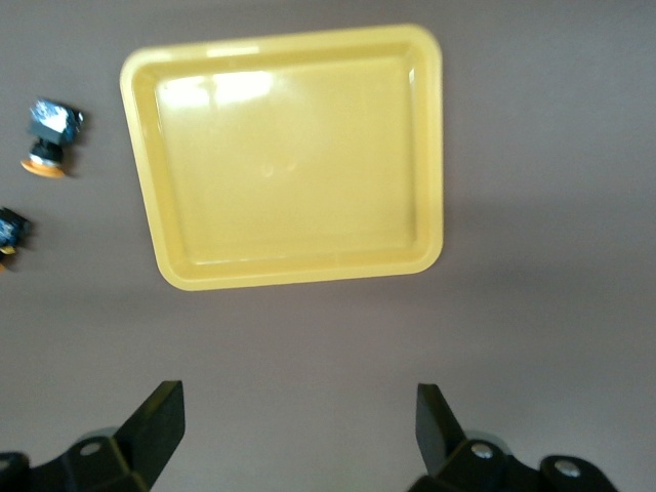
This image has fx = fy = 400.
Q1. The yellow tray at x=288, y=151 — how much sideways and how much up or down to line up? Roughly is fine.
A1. 0.03 m to the left and 0.14 m up to line up with the yellow tray.

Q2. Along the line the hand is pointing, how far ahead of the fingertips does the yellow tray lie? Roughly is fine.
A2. Around 0.31 m to go.

